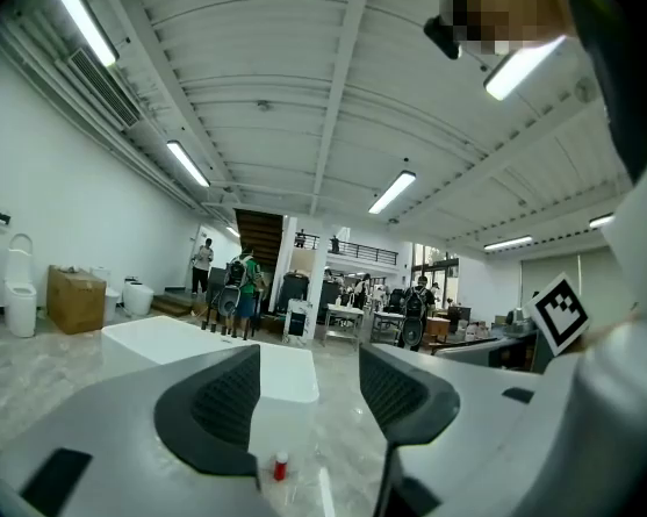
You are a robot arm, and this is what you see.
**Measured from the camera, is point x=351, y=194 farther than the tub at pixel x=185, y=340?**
Yes.

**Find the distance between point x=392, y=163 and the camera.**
Point x=392, y=163 sits 2.17 meters from the camera.

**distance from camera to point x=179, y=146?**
Point x=179, y=146 sits 1.63 meters from the camera.

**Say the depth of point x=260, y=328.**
The camera is separated from point x=260, y=328 by 3.43 meters.

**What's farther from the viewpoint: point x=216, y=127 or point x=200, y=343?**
Of point x=216, y=127 and point x=200, y=343, the more remote from the camera is point x=216, y=127.

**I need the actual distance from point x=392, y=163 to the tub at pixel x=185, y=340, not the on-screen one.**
The Euclidean distance from point x=392, y=163 to the tub at pixel x=185, y=340 measures 2.96 meters.

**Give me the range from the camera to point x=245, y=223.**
In this image, the depth of point x=245, y=223 is roughly 4.48 meters.

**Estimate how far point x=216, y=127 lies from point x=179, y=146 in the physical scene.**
Point x=216, y=127 lies at a distance from point x=179, y=146 of about 0.55 meters.

